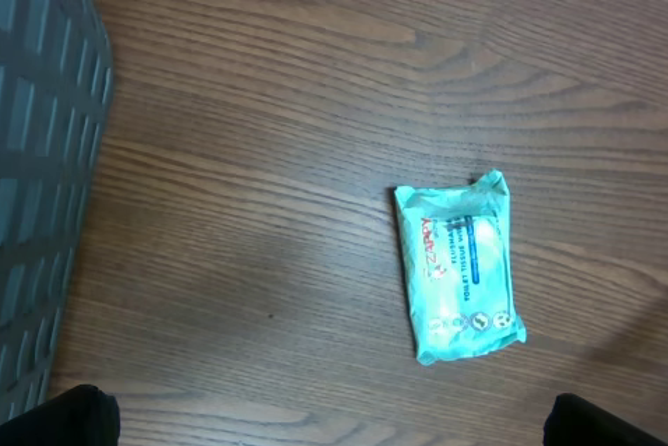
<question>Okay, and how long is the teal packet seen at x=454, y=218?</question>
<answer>Around 120 millimetres, longest side.</answer>
